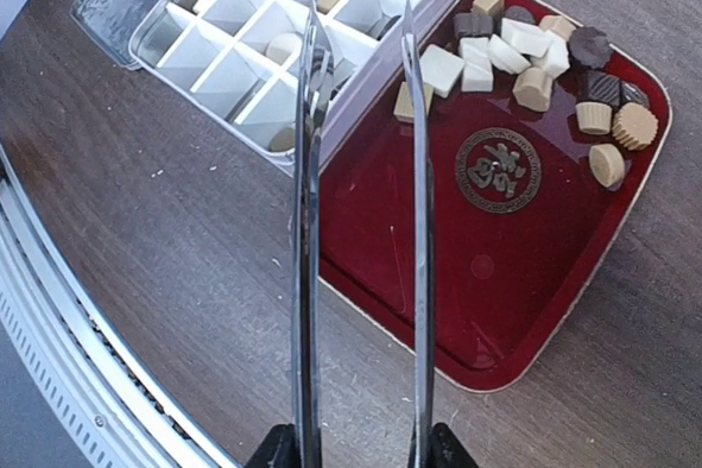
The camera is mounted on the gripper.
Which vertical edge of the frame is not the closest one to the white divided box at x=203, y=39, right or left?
right
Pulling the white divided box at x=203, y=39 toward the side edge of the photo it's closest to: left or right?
left
